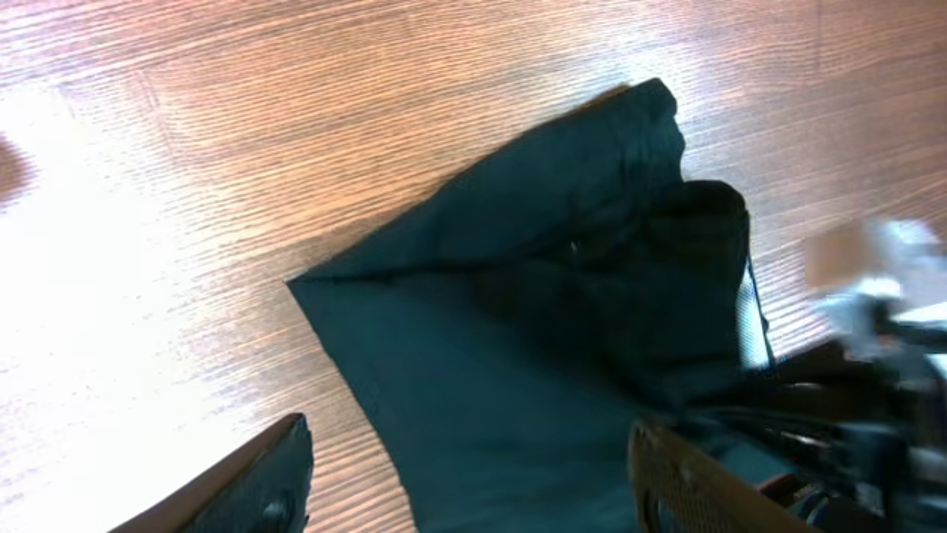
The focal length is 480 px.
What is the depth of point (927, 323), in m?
0.157
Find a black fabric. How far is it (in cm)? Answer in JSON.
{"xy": [524, 316], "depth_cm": 31.6}
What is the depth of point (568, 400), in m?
0.336
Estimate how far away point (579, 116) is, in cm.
30.2
